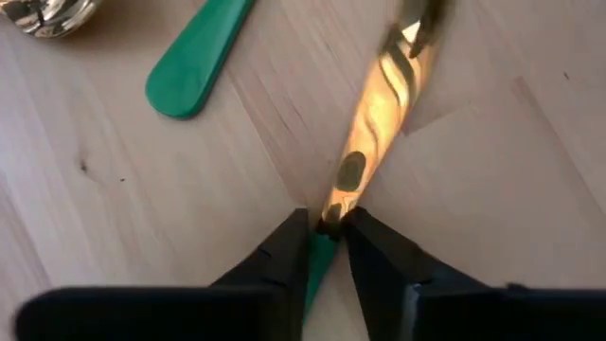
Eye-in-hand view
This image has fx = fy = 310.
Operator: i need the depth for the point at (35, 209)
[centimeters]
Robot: approx. 10.6 centimeters
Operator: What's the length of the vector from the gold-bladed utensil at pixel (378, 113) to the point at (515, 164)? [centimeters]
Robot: approx. 5.1 centimeters
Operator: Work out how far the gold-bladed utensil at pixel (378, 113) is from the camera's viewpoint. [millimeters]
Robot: approx. 98 millimeters
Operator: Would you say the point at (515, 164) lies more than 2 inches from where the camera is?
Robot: yes
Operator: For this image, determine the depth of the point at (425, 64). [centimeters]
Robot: approx. 10.1 centimeters
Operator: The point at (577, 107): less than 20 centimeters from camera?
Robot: yes
